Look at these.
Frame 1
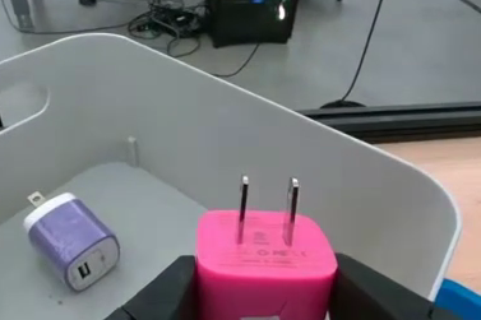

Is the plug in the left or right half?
left
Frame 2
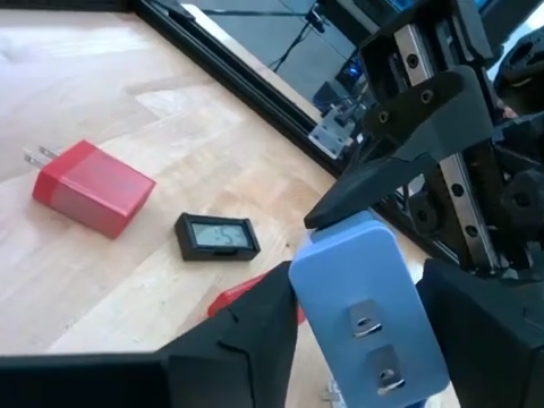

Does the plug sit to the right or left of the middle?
left
